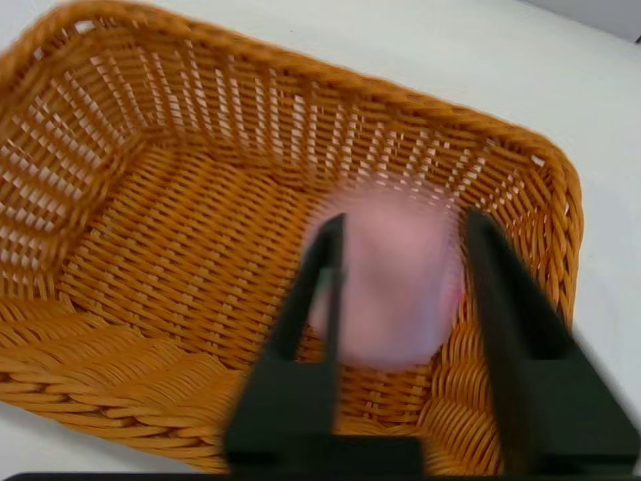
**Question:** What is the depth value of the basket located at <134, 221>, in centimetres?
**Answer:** Looks like 27.0 centimetres.

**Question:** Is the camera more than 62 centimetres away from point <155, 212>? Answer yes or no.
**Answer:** No

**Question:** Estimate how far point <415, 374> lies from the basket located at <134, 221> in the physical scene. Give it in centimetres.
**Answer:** That's roughly 18.7 centimetres.

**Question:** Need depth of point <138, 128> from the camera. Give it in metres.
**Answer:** It's about 0.287 metres away.

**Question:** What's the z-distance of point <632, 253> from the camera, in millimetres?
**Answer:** Estimated at 271 millimetres.

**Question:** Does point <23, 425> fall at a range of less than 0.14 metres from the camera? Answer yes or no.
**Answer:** No

